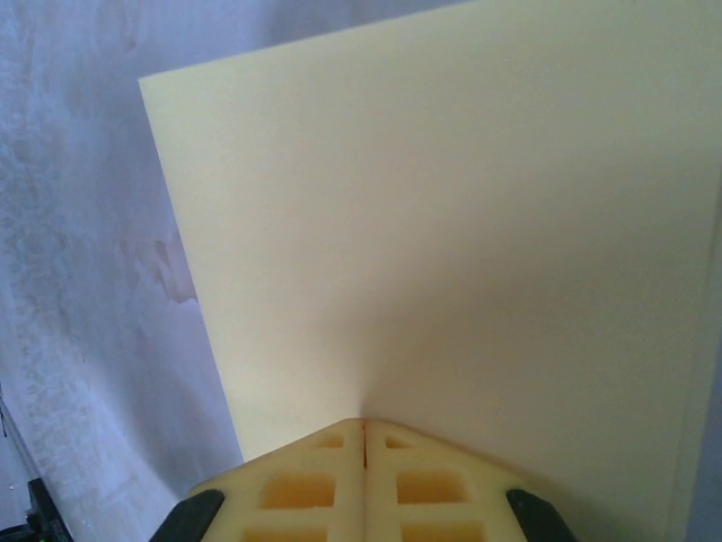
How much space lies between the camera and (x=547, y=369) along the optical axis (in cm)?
6.5

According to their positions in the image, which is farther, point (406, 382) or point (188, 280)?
point (188, 280)

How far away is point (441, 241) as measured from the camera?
0.072 meters

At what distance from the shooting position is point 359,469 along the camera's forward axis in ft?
0.229

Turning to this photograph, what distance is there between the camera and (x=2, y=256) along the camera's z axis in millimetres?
396

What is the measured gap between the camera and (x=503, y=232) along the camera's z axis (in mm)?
65

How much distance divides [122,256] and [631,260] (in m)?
0.185

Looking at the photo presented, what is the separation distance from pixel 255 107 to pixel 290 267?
36 millimetres

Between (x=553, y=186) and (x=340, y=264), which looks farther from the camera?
(x=340, y=264)

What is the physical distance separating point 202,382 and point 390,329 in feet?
0.305

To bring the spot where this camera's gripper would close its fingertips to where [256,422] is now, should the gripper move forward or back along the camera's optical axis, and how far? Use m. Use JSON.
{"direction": "forward", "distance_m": 0.029}

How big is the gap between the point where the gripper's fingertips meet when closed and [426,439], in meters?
0.018

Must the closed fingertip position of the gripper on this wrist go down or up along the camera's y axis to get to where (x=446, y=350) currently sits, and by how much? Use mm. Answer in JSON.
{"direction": "up", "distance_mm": 23}

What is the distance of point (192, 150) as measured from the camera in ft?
0.386

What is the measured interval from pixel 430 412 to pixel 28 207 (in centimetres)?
32.4

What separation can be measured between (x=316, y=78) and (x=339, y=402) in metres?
0.066

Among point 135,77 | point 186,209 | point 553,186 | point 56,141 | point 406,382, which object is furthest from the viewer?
point 56,141

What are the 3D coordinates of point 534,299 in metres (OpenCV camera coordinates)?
(0.025, 0.003, 0.063)

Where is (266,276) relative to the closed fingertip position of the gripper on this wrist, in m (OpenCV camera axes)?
(-0.023, -0.035, 0.012)

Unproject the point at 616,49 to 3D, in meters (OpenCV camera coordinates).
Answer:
(0.031, -0.028, 0.054)

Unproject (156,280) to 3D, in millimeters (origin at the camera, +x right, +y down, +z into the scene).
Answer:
(-75, 2, 162)

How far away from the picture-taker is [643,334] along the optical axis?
0.187 ft

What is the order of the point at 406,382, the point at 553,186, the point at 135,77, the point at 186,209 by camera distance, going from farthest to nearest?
the point at 135,77
the point at 186,209
the point at 406,382
the point at 553,186

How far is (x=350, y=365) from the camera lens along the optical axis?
3.58 inches

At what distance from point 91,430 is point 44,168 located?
0.156 meters

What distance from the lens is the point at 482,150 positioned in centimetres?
6.6
